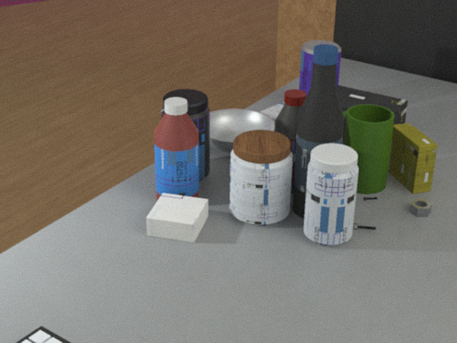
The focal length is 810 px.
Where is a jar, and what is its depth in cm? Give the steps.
Pixel: (260, 177)
Edges: (259, 225), (262, 130)
Span in pixels = √((262 − 259)² + (225 − 130)²) = 95 px
Actual span ≈ 12.5 cm
Distance from the camera = focal length × actual span ÷ span in pixels = 810 × 12.5 ÷ 95 = 106.6 cm
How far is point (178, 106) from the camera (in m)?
1.05
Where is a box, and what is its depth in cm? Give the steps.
Pixel: (412, 158)
Edges: (408, 190), (416, 128)
Span in pixels = √((416 − 408)² + (190 − 128)²) = 63 px
Actual span ≈ 8.9 cm
Distance from the camera = focal length × actual span ÷ span in pixels = 810 × 8.9 ÷ 63 = 114.4 cm
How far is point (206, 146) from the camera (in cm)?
115.3
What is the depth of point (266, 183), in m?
1.03
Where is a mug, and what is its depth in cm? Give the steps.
Pixel: (370, 144)
Edges: (368, 104), (368, 194)
Span in pixels = 194 − 104 = 90 px
Actual span ≈ 12.7 cm
Distance from the camera = focal length × actual span ÷ span in pixels = 810 × 12.7 ÷ 90 = 114.3 cm
